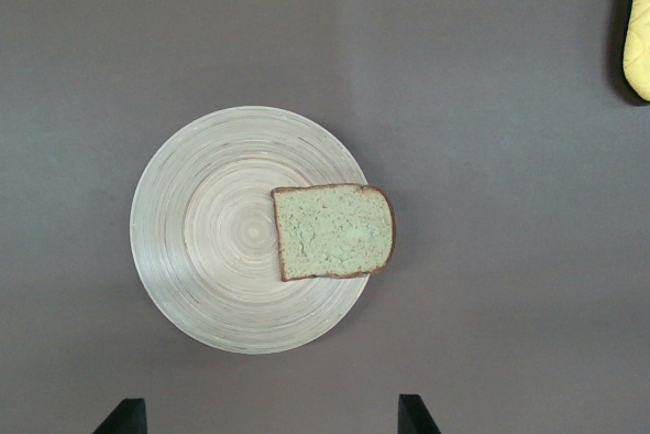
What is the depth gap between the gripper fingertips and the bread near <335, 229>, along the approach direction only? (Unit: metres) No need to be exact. 0.34 m from the fingertips.
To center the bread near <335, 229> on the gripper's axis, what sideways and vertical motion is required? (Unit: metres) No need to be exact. It's 0.05 m to the right and 0.05 m up in the gripper's frame.
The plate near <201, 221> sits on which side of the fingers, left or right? Left, judging by the image.
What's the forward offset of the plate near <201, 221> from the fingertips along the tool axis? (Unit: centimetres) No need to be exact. Approximately 39 cm.
